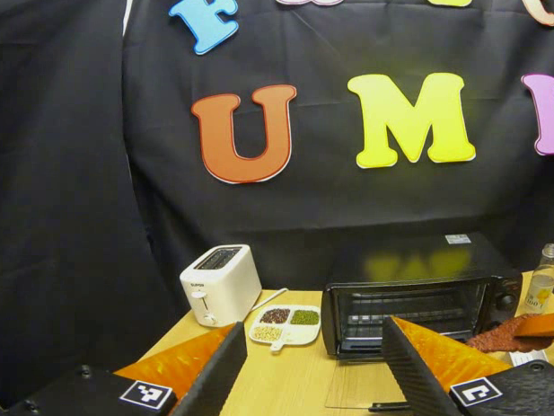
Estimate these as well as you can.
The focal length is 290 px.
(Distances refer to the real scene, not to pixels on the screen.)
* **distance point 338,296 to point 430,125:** 56.5 cm
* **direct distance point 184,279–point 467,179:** 76.4 cm
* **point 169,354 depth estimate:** 10.6 cm
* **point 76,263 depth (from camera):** 63.1 cm
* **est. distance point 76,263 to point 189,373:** 75.4 cm
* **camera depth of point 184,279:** 58.5 cm
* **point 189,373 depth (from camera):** 9.2 cm
